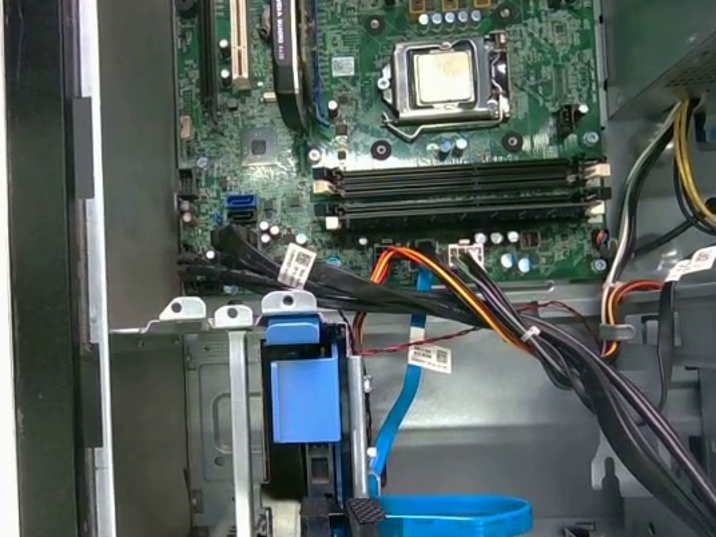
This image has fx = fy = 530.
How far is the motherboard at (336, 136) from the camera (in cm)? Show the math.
Actual span ~ 24.4 cm
Edges: (179, 136), (601, 136)
Span in pixels = 601 - 179 = 422 px
Distance from the camera = focal length * actual span / span in pixels = 530 * 24.4 / 422 = 30.6 cm
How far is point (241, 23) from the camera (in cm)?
30.3
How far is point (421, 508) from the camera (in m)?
0.182
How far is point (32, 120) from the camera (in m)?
0.159
